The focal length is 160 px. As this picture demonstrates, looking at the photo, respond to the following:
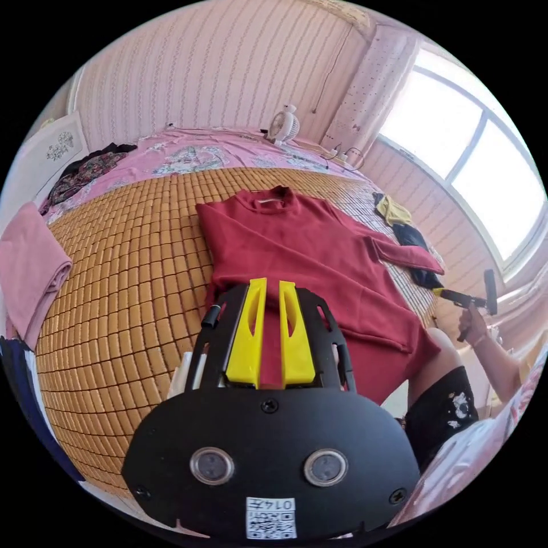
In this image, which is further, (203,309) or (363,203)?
(363,203)

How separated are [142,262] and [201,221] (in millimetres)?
152

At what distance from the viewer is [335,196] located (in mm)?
607

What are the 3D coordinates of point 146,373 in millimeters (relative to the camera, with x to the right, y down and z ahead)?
(-187, 135, 160)

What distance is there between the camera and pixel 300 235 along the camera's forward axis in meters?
0.393

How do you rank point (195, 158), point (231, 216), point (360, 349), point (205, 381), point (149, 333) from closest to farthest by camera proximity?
point (205, 381) → point (149, 333) → point (360, 349) → point (231, 216) → point (195, 158)

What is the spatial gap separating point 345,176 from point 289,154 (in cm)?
37.7

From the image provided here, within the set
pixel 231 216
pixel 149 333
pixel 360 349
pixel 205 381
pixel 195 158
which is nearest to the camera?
pixel 205 381

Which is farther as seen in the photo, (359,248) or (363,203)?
(363,203)

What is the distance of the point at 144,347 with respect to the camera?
178 millimetres

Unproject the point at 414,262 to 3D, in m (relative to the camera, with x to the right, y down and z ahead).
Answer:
(0.499, -0.058, 0.455)

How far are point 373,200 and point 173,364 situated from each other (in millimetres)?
1050

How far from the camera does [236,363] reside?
0.064 m

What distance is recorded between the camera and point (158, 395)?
0.494 feet

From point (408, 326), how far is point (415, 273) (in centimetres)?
27.2

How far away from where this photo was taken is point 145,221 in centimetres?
29.5

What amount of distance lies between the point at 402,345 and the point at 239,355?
1.235 ft

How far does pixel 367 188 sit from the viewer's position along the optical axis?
0.853 metres

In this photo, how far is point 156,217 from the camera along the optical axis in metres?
0.311

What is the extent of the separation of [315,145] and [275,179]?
1126mm

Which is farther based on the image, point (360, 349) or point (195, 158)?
point (195, 158)

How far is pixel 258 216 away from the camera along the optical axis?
392 millimetres

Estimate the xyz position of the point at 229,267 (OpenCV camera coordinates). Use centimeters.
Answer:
(-8.4, -2.0, 27.7)
